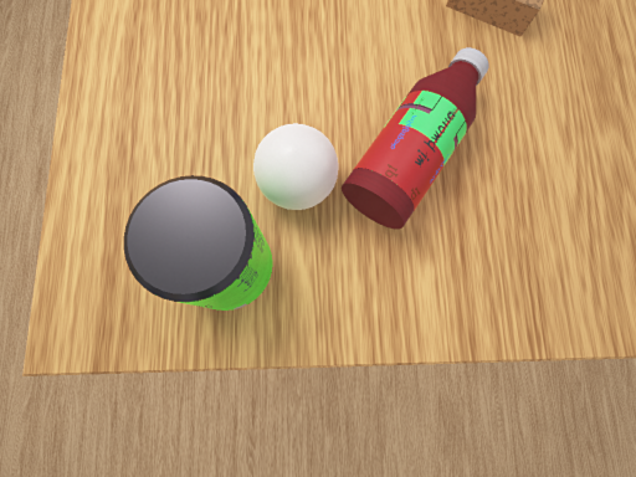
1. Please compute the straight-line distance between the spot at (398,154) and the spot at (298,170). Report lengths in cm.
7.4
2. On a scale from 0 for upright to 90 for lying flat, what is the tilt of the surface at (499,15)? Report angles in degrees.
0
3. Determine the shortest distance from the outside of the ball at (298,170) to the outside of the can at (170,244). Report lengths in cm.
2.2
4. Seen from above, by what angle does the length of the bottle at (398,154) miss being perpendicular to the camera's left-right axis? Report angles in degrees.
33
